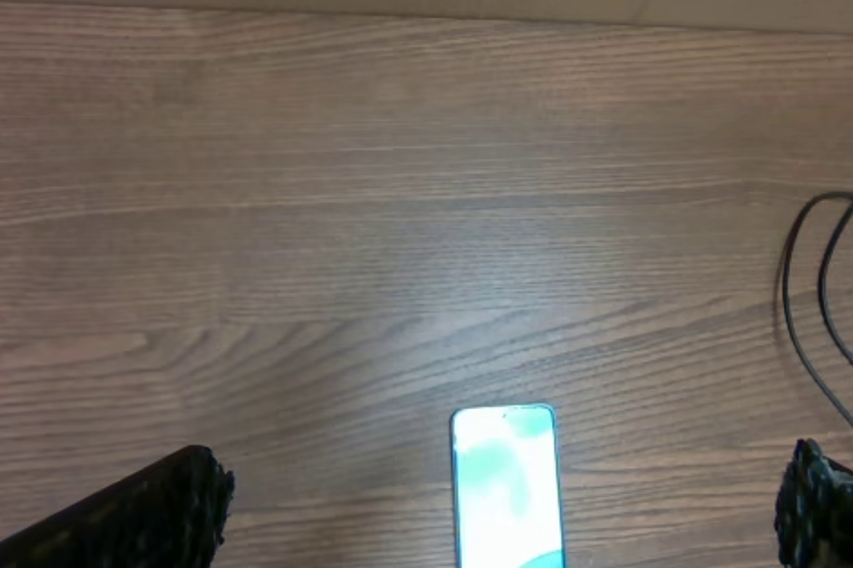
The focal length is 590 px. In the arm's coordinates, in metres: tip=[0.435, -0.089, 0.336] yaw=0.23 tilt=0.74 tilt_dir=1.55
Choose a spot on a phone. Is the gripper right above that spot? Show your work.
Phone: pixel (506, 478)
Going straight down, the gripper lands at: (403, 436)
Error right in the picture ≈ 0.073 m
Error up in the picture ≈ -0.028 m
Picture right, in the arm's axes = (cos(yaw), sin(yaw)) = (cos(0.23), sin(0.23)) = (0.974, 0.228)
Picture up, in the arm's axes = (-sin(yaw), cos(yaw)) = (-0.228, 0.974)
Move = error right × picture right + error up × picture up = 0.073 × (0.974, 0.228) + (-0.028) × (-0.228, 0.974) = (0.077, -0.011) m
New position = tip + move = (0.435, -0.089) + (0.077, -0.011) = (0.512, -0.100) m
Distance to move = √(0.077² + (-0.011)²) = 0.078 m
Lined up (within 0.02 m)? 0.078 ≥ 0.02, so no
